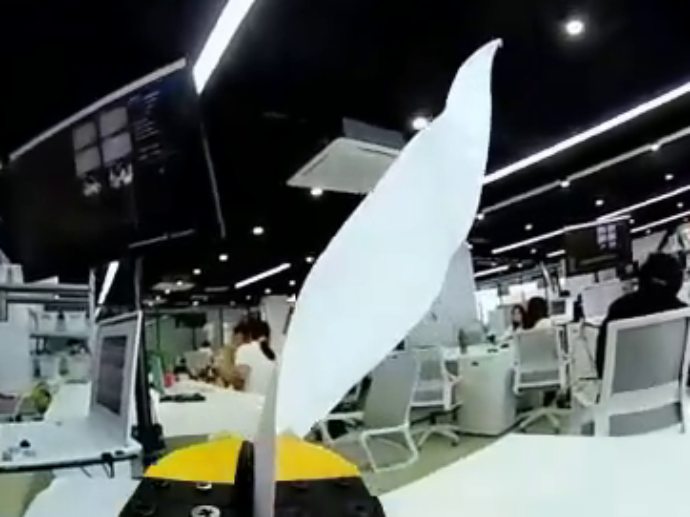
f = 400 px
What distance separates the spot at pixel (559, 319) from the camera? 356 centimetres.
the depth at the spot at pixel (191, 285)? 528 centimetres.
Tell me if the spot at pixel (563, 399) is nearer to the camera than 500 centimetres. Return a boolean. True
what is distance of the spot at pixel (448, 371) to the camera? 361 centimetres.
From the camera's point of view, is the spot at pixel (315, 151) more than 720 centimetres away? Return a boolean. False
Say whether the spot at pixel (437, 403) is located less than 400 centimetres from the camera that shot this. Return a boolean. True
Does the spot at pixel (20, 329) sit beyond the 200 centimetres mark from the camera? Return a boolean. True
